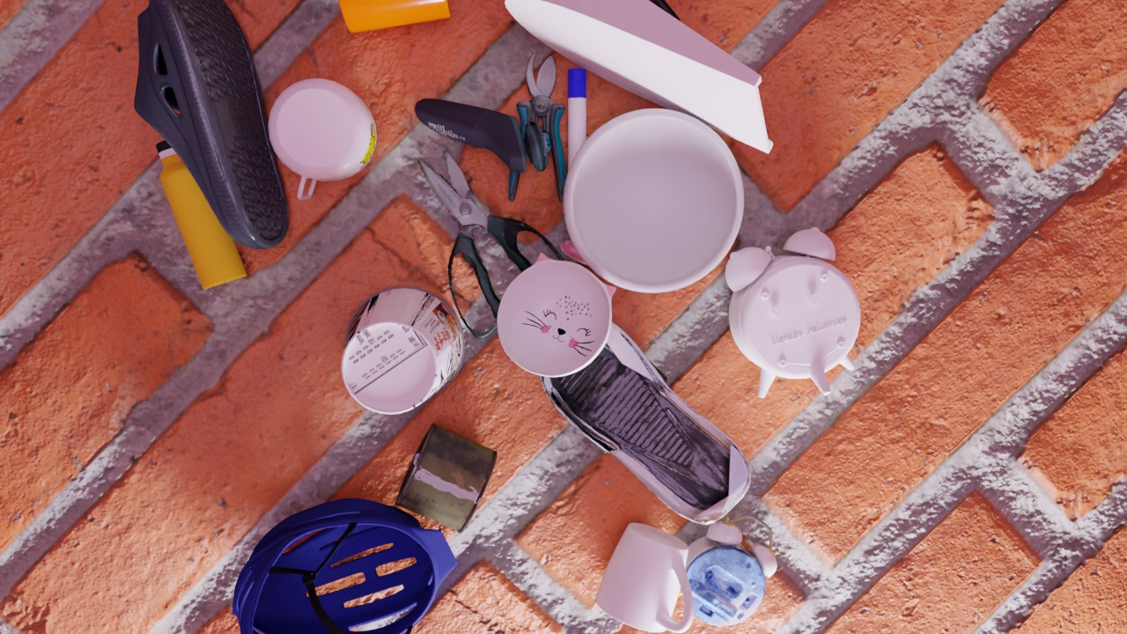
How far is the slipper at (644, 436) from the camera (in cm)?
83.2
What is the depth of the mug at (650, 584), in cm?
84.3
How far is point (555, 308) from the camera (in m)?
0.779
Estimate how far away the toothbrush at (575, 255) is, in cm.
84.0
